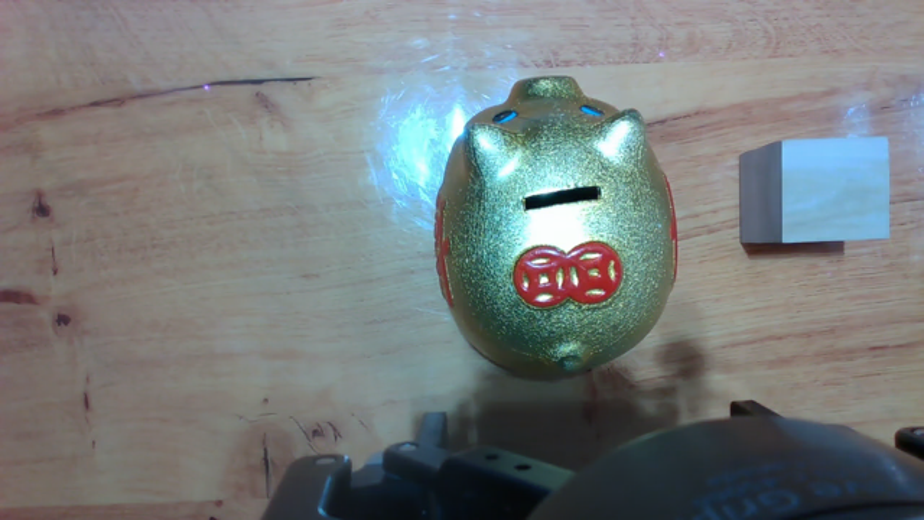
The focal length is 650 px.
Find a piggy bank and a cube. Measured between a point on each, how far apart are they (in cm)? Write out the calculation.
Piggy bank: at (556, 247), depth: about 30.3 cm
Cube: at (816, 191), depth: about 36.5 cm
Difference in the image plane: about 15.6 cm
Depth difference = 36.5 - 30.3 = 6.2 cm
Distance = sqrt(difference in the image plane^2 + depth difference^2) = sqrt(15.6^2 + 6.2^2) = 16.8 cm
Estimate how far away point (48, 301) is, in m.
0.434
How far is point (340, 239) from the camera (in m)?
0.429
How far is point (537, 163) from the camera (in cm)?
30.9
